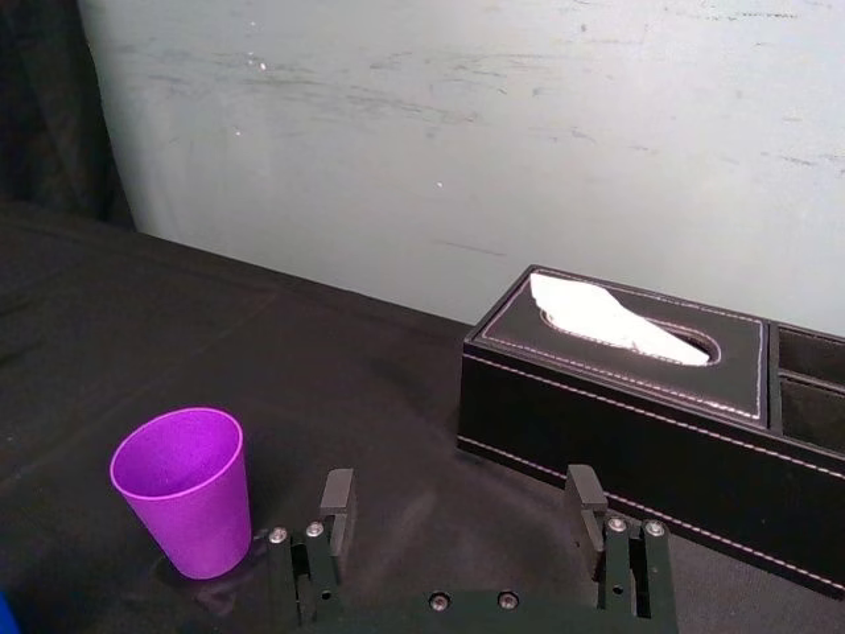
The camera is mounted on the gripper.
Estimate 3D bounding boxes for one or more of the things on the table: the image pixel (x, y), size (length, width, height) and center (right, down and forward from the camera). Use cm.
- purple plastic cup: [182, 472]; [6.5, 6.2, 8.3]; [-12.7, 10.3, 28.9] cm

